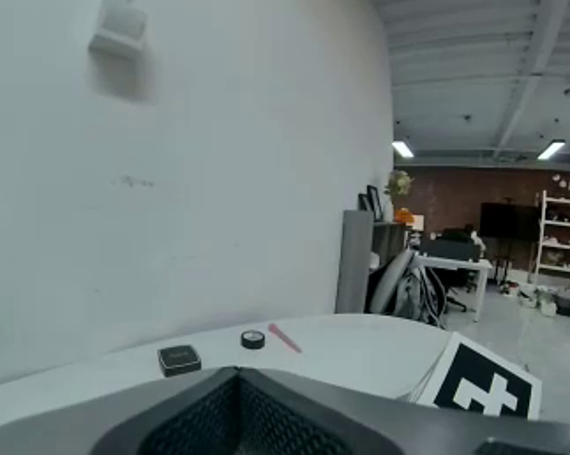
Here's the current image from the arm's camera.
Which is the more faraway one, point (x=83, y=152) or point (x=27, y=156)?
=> The farther one is point (x=83, y=152).
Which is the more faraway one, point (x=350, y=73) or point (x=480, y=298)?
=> The farther one is point (x=480, y=298).
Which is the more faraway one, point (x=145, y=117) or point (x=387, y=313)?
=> The farther one is point (x=387, y=313).
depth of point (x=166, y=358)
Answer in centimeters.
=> Point (x=166, y=358) sits about 38.9 centimetres away.
